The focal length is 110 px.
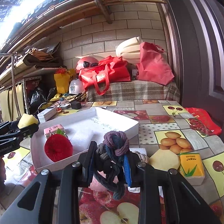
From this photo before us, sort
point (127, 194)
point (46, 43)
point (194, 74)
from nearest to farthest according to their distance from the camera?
1. point (127, 194)
2. point (194, 74)
3. point (46, 43)

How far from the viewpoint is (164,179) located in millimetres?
60

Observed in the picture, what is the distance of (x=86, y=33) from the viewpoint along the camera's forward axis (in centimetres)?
97.3

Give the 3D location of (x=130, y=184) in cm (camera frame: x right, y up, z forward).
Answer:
(1.3, -4.9, 6.0)

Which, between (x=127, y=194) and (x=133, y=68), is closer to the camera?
(x=127, y=194)

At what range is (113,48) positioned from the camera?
0.997 metres

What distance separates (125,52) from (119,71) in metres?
0.195

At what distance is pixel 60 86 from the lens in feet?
3.162

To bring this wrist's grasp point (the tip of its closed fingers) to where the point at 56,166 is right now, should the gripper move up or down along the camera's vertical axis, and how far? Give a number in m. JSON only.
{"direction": "down", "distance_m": 0.064}

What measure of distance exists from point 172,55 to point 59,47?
130.4cm

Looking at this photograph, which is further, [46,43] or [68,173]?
[46,43]

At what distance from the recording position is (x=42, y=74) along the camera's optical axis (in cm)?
105.0

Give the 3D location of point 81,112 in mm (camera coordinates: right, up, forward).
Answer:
(-130, 0, 449)

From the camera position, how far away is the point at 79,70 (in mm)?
902

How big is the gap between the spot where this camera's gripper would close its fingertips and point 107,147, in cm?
3.4

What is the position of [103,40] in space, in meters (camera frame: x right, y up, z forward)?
(-0.085, 0.797, 0.978)

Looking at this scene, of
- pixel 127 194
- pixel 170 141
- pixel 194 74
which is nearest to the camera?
pixel 127 194

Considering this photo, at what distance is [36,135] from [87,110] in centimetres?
24.7

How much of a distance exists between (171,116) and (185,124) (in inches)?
3.47

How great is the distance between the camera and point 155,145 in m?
0.261

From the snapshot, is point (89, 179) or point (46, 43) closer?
point (89, 179)

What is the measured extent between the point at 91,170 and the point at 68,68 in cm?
132.5

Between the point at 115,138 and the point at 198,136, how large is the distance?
1.033 feet

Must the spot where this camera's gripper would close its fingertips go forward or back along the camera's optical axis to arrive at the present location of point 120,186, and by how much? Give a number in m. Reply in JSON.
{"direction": "back", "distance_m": 0.041}

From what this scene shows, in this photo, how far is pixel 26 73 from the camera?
74.0 cm

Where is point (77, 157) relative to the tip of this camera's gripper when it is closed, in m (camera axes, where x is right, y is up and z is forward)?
(-0.067, -0.050, 0.067)

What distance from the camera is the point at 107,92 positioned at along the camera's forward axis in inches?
32.35
